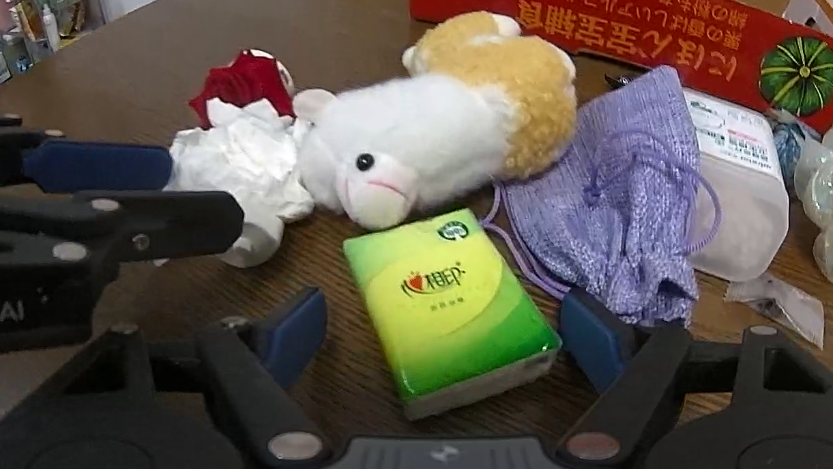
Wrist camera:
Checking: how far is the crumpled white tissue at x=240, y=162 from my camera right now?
18.9 cm
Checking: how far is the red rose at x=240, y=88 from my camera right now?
22.1 cm
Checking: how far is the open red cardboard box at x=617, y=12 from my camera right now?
30.4 cm
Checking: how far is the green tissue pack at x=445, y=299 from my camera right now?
15.3 cm
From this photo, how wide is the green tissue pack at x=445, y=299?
4.8 cm
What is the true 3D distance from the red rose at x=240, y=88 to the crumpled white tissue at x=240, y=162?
5.0 cm
